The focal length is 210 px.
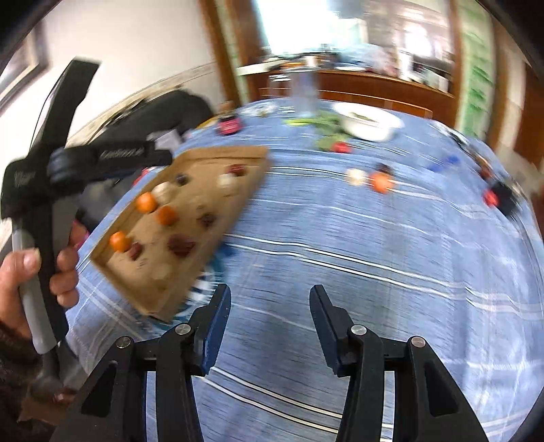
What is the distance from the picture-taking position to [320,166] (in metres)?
0.329

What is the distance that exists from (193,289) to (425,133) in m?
0.608

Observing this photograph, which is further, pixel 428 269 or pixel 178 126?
pixel 178 126

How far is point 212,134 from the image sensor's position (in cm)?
51.2

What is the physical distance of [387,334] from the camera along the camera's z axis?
0.154m

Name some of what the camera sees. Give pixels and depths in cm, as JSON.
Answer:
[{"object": "tray", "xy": [238, 156], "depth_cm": 36.1}]

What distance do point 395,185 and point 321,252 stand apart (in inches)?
6.89

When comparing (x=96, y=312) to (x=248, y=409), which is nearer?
(x=248, y=409)

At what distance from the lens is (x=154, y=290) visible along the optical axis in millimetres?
226

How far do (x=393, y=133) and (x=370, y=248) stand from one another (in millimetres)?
351

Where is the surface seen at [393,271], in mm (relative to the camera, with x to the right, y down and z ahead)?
(134, 40, 194)

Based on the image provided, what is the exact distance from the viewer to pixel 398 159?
0.322 m

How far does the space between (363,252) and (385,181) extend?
12.1 centimetres

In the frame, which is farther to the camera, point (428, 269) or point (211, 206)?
point (211, 206)

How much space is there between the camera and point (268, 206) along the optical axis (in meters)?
0.290

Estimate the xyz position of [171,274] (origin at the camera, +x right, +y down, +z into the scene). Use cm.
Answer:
(-12.2, 5.0, 23.8)

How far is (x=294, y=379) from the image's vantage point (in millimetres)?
146

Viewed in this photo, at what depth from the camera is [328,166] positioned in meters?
0.327
